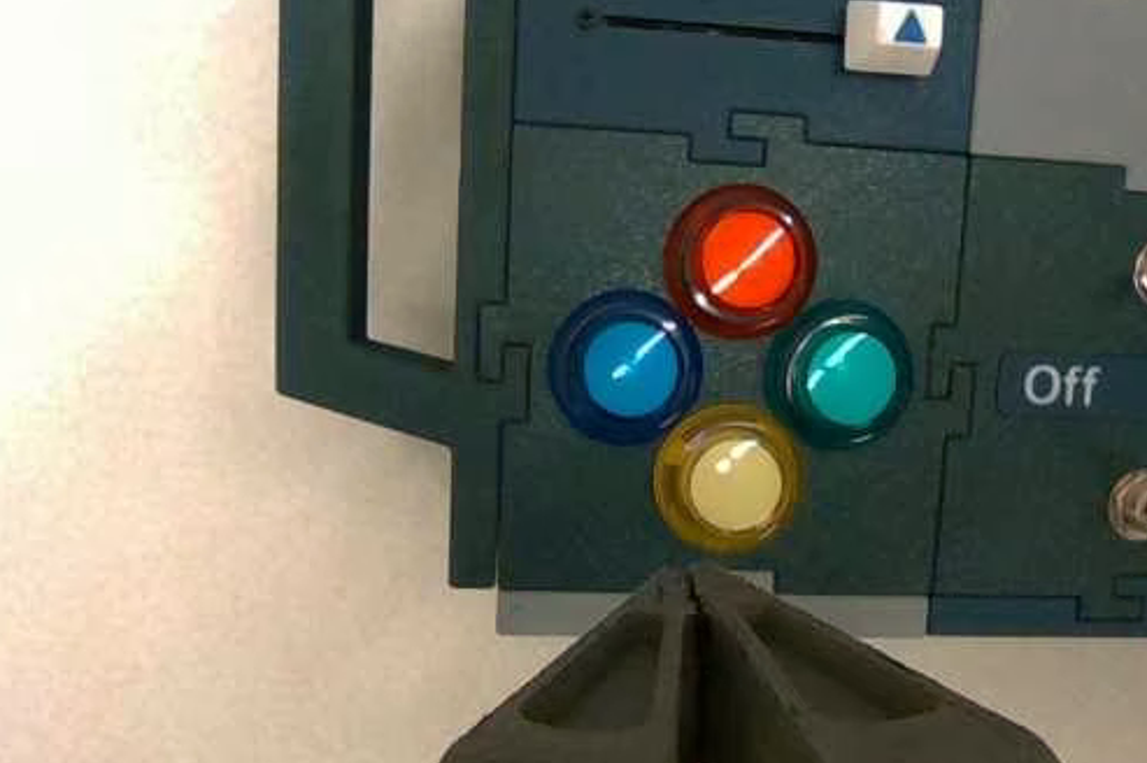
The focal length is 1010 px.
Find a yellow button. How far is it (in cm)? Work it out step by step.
Location: (724, 480)
Edges: (652, 479), (801, 479)
Span in pixels = 801 − 652 = 149 px
True span ≈ 3.0 cm
Depth = focal length × true span ÷ span in pixels = 1010 × 3.0 ÷ 149 = 20.3 cm
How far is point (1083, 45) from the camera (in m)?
0.203
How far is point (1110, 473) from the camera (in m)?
0.215
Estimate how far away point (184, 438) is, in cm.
28.5
